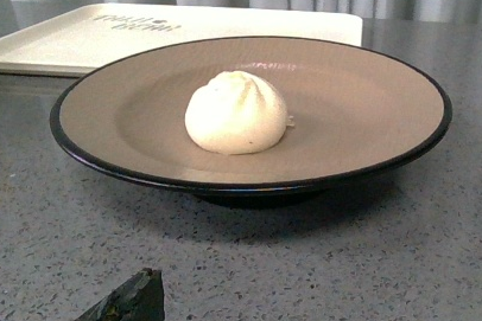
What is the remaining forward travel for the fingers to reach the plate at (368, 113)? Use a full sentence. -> Measured along the approach axis, the fingertips are short of the plate at (368, 113) by 204mm.
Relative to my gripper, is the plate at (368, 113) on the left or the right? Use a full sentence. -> To center on the plate at (368, 113), the arm must translate right.
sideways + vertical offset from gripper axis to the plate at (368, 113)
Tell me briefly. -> Move the gripper 30mm right and 45mm down.
